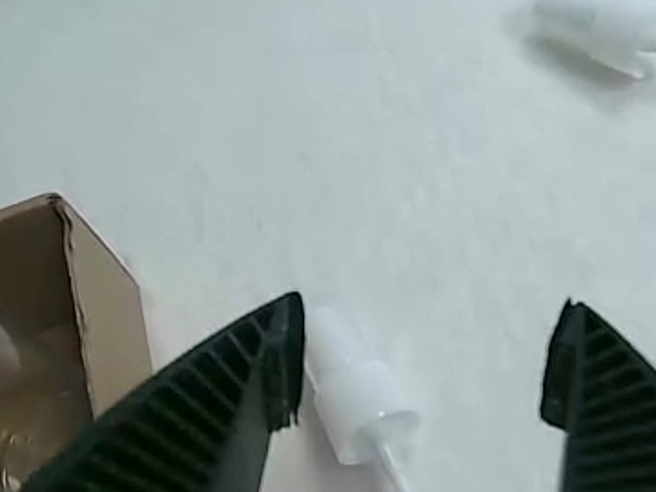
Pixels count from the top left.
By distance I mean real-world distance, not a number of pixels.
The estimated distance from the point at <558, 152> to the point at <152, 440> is 7.9 inches.
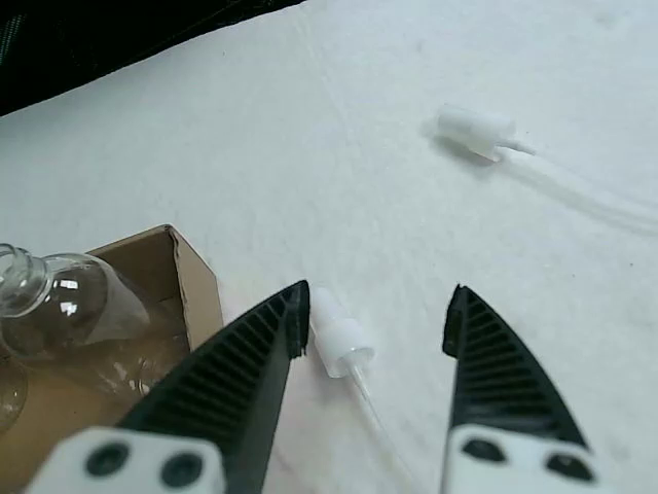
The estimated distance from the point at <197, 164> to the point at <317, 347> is 7.1 inches.
